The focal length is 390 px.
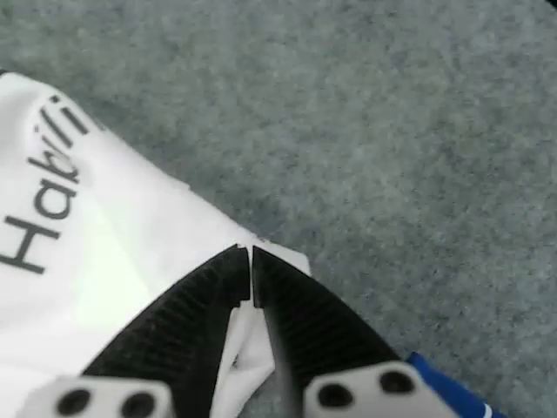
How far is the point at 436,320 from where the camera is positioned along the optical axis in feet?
0.602

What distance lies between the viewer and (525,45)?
0.643 feet

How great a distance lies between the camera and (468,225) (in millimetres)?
188

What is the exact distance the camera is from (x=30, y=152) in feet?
0.468

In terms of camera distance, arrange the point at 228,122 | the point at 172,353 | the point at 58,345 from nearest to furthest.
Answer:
1. the point at 172,353
2. the point at 58,345
3. the point at 228,122

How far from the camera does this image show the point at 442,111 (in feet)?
0.610

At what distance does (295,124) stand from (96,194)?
0.084 meters

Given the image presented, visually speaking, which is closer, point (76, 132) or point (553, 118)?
point (76, 132)

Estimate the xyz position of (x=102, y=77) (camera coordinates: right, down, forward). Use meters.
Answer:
(-0.066, -0.049, 0.154)

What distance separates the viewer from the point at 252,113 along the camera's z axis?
0.546 feet

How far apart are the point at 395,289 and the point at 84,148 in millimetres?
142

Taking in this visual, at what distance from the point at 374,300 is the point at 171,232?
0.095 meters

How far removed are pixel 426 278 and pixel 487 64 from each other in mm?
107

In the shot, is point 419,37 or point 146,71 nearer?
point 146,71

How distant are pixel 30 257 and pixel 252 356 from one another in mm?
89

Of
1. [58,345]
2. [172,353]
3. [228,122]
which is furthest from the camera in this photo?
[228,122]

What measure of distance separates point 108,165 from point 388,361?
113mm

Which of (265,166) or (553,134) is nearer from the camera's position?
(265,166)

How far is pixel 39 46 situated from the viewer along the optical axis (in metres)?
0.150

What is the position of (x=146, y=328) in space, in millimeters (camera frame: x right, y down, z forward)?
(-30, 29, 94)

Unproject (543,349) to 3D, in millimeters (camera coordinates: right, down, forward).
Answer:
(135, 72, 196)

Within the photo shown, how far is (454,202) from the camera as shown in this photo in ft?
0.612

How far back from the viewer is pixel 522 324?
0.636 feet
